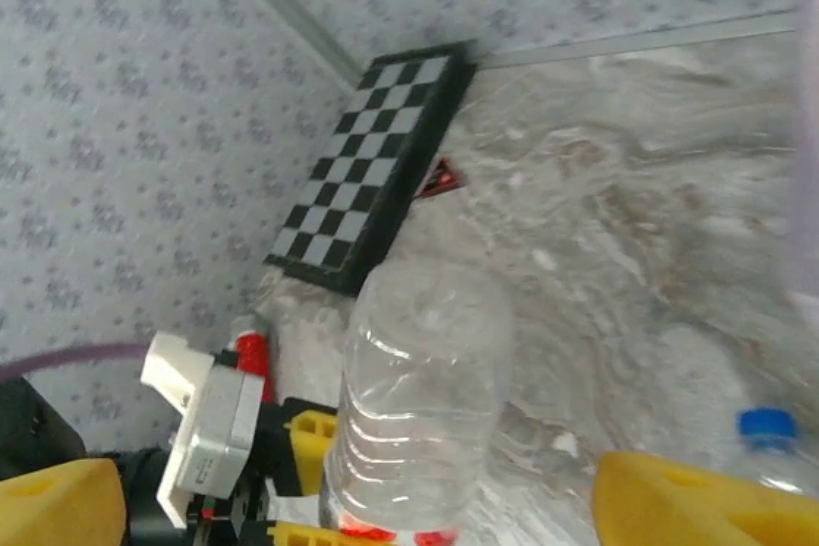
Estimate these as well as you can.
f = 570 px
Prompt: If the image were spun a whole turn in its own plane, would the bottle at x=430, y=338 lie to the left or right of the blue cap at x=758, y=420?
Response: left

Prompt: After flipping this image so top swaps with bottom, is the blue cap at x=758, y=420 on the right or left?
Response: right

Prompt: If you cropped rows off the top of the photo one at a time, which of the blue cap at x=758, y=420 or the bottle at x=430, y=338 would disappear first?
Response: the bottle

